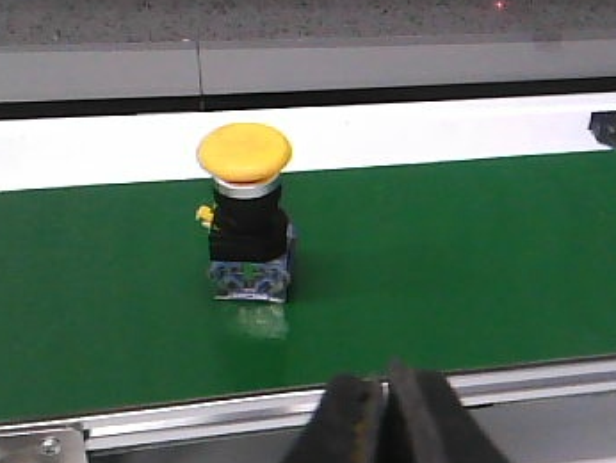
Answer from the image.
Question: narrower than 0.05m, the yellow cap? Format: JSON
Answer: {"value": true}

